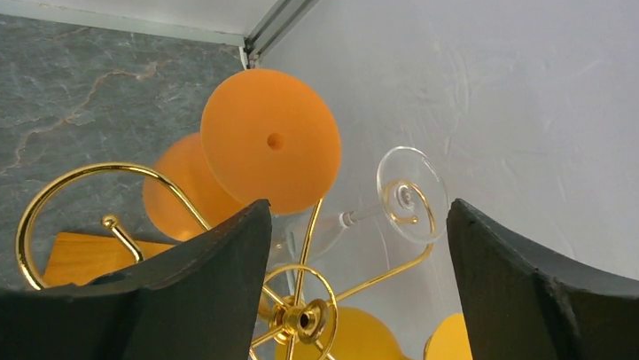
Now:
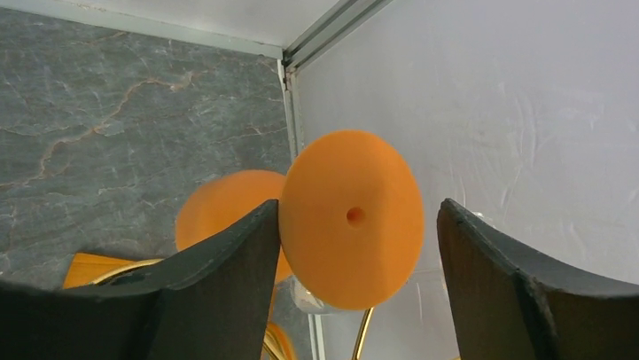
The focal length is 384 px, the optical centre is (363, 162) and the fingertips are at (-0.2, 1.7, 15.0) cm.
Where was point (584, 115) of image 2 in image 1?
[504, 62]
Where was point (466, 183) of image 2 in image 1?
[415, 138]
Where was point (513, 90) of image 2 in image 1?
[446, 47]
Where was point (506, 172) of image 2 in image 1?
[447, 122]
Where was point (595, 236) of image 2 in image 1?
[522, 166]
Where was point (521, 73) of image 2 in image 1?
[452, 31]
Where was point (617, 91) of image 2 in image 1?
[528, 37]
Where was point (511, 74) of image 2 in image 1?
[444, 34]
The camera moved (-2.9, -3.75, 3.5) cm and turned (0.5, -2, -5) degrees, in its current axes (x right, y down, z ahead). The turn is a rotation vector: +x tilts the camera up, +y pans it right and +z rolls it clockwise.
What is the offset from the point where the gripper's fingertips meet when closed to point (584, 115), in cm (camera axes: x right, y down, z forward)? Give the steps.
Same point in image 1: (504, 62)
Lens distortion: small
Corrected for the turn = (504, 62) rotated by (-0.5, 2, 5) degrees = (527, 78)
Parallax in x = 527 − 584 = -57 px
Pixels from centre = 527 − 363 = 164 px
Depth = (focal length × move right − pixels from centre × move ahead) / parallax = (384 × (-2.9) − 164 × 3.5) / (-57) = (-1113.6 − 574) / (-57) = -1687.6 / (-57) = 29.6 cm
Right of the camera = (x − centre x) × depth / focal length = (584 − 363) × 29.6 / 384 = 17.0 cm
Down from the camera = (y − centre y) × depth / focal length = (115 − 162) × 29.6 / 384 = -3.6 cm
From the fingertips = (right, down, depth) − fingertips = (17.0, -3.6, 29.6) − (-0.2, 1.7, 15.0) = (17.2, -5.3, 14.6) cm
Between the fingers? no
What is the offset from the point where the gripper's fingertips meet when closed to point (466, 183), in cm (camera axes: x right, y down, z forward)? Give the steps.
Same point in image 1: (415, 138)
Lens distortion: small
Corrected for the turn = (415, 138) rotated by (-0.5, 2, 5) degrees = (430, 146)
Parallax in y = 146 − 183 = -37 px
Pixels from centre = 146 − 162 = -16 px
Depth = (focal length × move down − pixels from centre × move ahead) / parallax = (384 × (-3.75) − (-16) × 3.5) / (-37) = (-1440 − (-56)) / (-37) = -1384 / (-37) = 37.4 cm
Right of the camera = (x − centre x) × depth / focal length = (466 − 363) × 37.4 / 384 = 10.0 cm
Down from the camera = (y − centre y) × depth / focal length = (183 − 162) × 37.4 / 384 = 2.0 cm
From the fingertips = (right, down, depth) − fingertips = (10.0, 2.0, 37.4) − (-0.2, 1.7, 15.0) = (10.2, 0.3, 22.4) cm
Between the fingers? no
